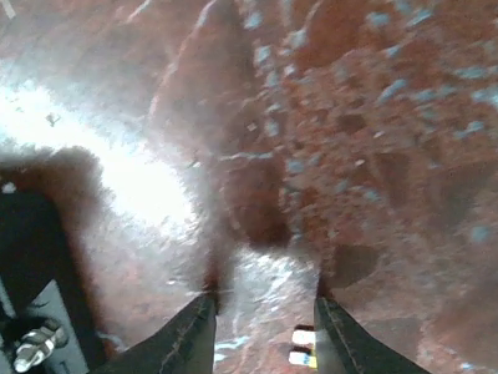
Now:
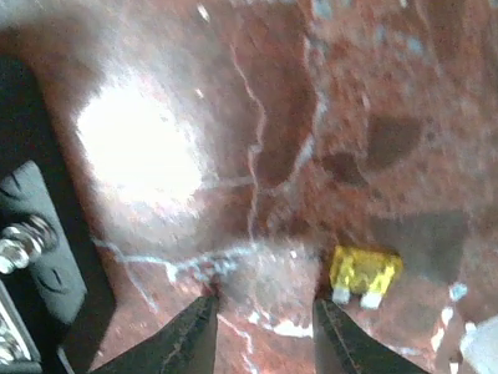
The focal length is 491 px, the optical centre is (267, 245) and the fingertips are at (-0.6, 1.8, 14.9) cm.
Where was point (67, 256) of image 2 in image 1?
[76, 350]
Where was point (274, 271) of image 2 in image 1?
[256, 362]
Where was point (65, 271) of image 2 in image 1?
[73, 363]
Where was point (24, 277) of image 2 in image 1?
[37, 369]
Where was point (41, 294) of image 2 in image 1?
out of view
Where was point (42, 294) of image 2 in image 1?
out of view
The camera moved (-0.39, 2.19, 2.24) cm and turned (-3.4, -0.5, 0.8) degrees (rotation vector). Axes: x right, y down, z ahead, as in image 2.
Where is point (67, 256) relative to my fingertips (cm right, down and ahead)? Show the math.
Same point in image 1: (76, 350)
Lens distortion: small
Without the rotation = (76, 350) rotated by (3.4, 0.5, -0.8) degrees = (84, 322)
Disparity in y = 322 - 256 = 66 px
Pixels from centre = 322 - 245 = 77 px
Depth = (focal length × move down - pixels from centre × move ahead) / disparity = (491 × 2.19 - 77 × 2.24) / 66 = (1075.29 - 172.48) / 66 = 902.81 / 66 = 13.7 cm
Right of the camera = (x - centre x) × depth / focal length = (67 - 267) × 13.7 / 491 = -5.6 cm
Down from the camera = (y - centre y) × depth / focal length = (256 - 245) × 13.7 / 491 = 0.3 cm
Offset = (right, down, depth) - fingertips = (-5.6, 0.3, 13.7) - (-0.6, 1.8, 14.9) = (-5.0, -1.5, -1.2) cm
If I closed now, would that point be between the fingertips? no
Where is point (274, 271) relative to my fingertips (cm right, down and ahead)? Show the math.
Same point in image 1: (256, 362)
Lens distortion: small
Without the rotation = (256, 362) rotated by (3.4, 0.5, -0.8) degrees = (262, 332)
Disparity in y = 332 - 271 = 61 px
Pixels from centre = 332 - 245 = 87 px
Depth = (focal length × move down - pixels from centre × move ahead) / disparity = (491 × 2.19 - 87 × 2.24) / 61 = (1075.29 - 194.88) / 61 = 880.41 / 61 = 14.4 cm
Right of the camera = (x - centre x) × depth / focal length = (274 - 267) × 14.4 / 491 = 0.2 cm
Down from the camera = (y - centre y) × depth / focal length = (271 - 245) × 14.4 / 491 = 0.8 cm
Offset = (right, down, depth) - fingertips = (0.2, 0.8, 14.4) - (-0.6, 1.8, 14.9) = (0.8, -1.0, -0.5) cm
If I closed now, would that point be between the fingertips? maybe
